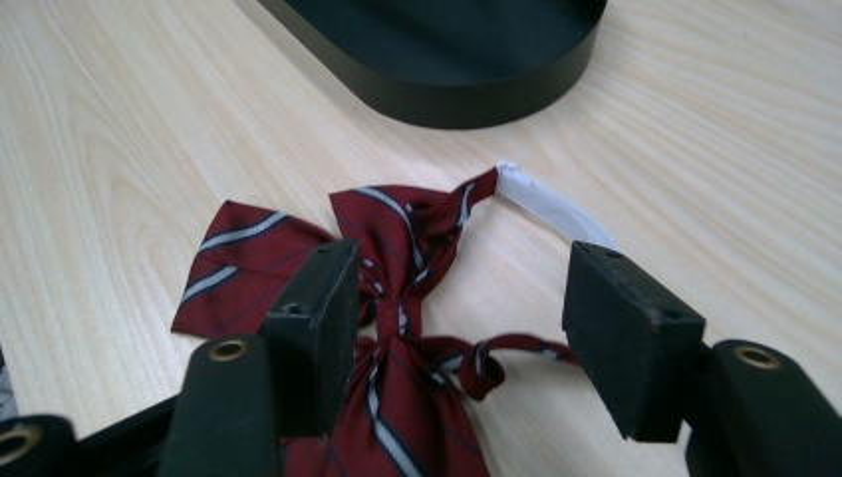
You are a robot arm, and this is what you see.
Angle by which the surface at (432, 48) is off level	1°
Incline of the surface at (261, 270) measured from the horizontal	5°
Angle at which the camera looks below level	61°
